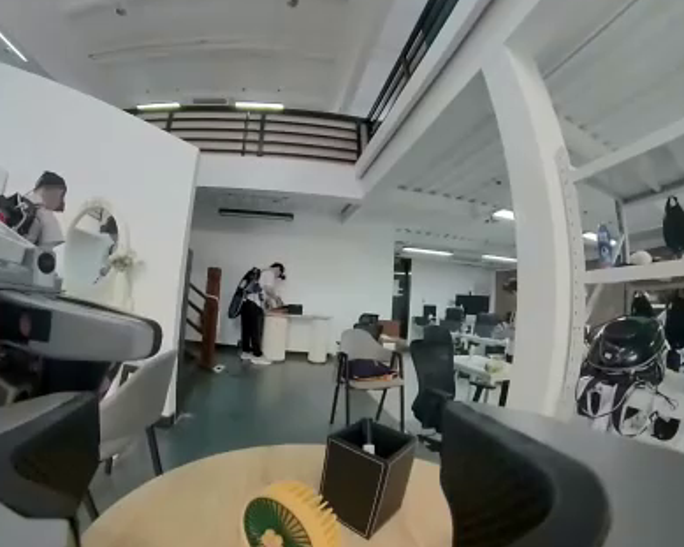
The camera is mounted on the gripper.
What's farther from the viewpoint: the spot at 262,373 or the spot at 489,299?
I think the spot at 489,299.

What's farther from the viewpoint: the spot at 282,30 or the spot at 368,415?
I think the spot at 282,30.

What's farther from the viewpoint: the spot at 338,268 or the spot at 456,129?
I think the spot at 338,268.

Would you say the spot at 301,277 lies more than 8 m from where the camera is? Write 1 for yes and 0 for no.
0

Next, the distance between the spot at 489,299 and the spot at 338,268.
That's roughly 4.36 m.

